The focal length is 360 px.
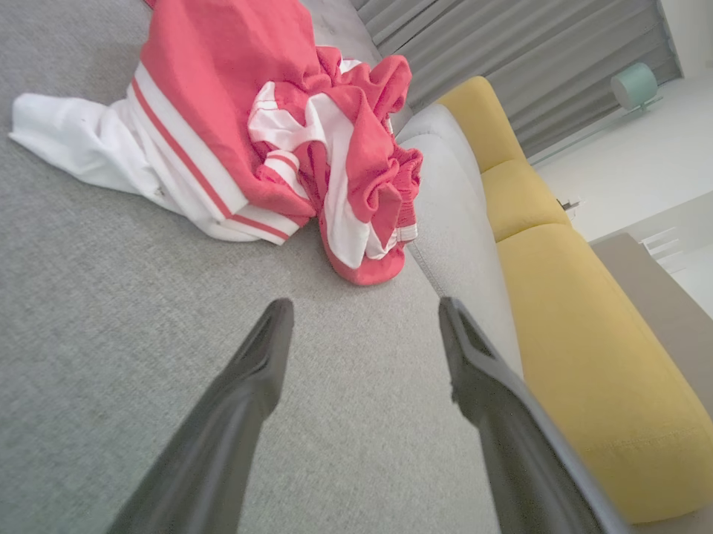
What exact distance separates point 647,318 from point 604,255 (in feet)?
1.726

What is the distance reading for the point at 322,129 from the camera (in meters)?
0.220

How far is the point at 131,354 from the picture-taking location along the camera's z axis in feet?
0.464

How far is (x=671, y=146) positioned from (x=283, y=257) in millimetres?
2888

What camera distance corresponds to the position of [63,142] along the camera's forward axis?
0.471 feet

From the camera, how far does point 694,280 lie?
1603mm

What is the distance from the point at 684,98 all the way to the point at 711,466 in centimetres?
314.4

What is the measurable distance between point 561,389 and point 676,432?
9.27 inches

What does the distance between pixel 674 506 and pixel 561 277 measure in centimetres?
71.6

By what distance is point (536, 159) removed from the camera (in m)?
3.320

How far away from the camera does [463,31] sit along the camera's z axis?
3.184m

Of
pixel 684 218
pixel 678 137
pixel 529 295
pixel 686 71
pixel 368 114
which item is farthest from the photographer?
pixel 686 71

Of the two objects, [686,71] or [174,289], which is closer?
[174,289]

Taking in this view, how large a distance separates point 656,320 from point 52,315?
1642 mm

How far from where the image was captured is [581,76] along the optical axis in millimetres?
3145

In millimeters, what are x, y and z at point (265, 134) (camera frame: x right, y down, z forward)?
(-53, -78, 218)

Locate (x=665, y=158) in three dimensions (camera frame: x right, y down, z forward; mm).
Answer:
(1847, -655, 2088)

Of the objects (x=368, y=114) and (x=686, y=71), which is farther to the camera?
(x=686, y=71)

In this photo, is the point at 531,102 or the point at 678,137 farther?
the point at 531,102

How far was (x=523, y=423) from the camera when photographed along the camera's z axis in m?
0.064

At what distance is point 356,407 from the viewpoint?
229 millimetres

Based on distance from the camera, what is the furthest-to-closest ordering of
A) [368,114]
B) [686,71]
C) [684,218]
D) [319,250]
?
[686,71] > [684,218] > [319,250] > [368,114]

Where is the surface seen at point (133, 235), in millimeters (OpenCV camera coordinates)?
(-99, -14, 162)
